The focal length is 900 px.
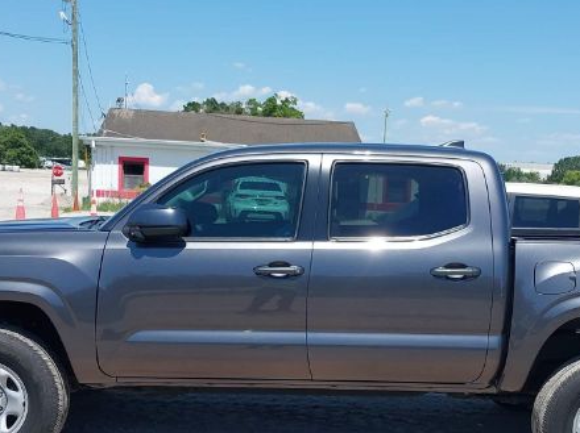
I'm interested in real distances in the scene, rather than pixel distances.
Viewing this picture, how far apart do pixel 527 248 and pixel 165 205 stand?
210 centimetres

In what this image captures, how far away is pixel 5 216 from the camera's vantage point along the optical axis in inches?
1075

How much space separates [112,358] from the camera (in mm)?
5139

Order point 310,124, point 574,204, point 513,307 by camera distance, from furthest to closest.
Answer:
1. point 310,124
2. point 574,204
3. point 513,307

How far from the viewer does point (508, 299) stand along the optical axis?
502cm

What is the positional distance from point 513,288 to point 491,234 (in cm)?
33

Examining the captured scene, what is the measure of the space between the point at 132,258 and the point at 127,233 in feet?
0.49

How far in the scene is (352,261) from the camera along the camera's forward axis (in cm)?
505

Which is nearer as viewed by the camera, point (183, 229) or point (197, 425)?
point (183, 229)

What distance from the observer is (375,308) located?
5025 mm

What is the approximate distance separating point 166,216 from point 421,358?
5.36ft

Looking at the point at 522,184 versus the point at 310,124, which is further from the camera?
the point at 310,124

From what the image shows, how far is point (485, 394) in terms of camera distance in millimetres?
5285

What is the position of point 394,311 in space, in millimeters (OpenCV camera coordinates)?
(588, 533, 5012)

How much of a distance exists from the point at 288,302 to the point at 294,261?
0.23 meters

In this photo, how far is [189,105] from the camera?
76660 mm

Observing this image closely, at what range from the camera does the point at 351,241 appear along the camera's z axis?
5.12 metres

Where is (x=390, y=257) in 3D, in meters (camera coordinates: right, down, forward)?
(0.57, 0.23, 5.06)

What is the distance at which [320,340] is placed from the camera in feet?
16.6

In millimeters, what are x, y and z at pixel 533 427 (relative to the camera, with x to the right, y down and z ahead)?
(1391, 1204, 5055)

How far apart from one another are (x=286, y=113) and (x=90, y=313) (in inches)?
2475

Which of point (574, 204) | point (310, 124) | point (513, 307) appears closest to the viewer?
point (513, 307)

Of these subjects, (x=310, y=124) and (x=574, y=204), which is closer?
(x=574, y=204)
